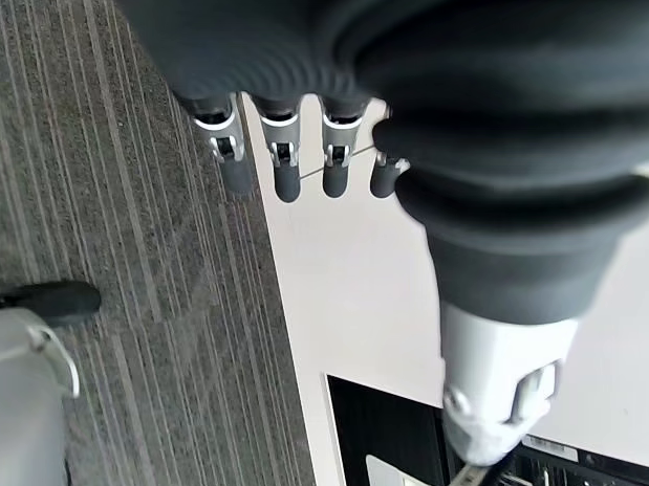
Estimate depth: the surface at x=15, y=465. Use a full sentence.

In camera coordinates, the surface at x=15, y=465 has a depth of 138 millimetres.

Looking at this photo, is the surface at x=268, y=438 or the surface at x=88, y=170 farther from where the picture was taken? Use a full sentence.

Of the surface at x=268, y=438 and the surface at x=88, y=170, the one with the larger depth is the surface at x=268, y=438.

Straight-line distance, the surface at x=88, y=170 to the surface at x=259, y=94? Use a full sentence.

Taking depth into account, the surface at x=88, y=170 and the surface at x=259, y=94 are 607 millimetres apart.

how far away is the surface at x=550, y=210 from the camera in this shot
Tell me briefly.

The surface at x=550, y=210 sits 46 millimetres from the camera.

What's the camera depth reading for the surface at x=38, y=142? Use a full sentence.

The distance from the camera to the surface at x=38, y=142 is 510 millimetres.

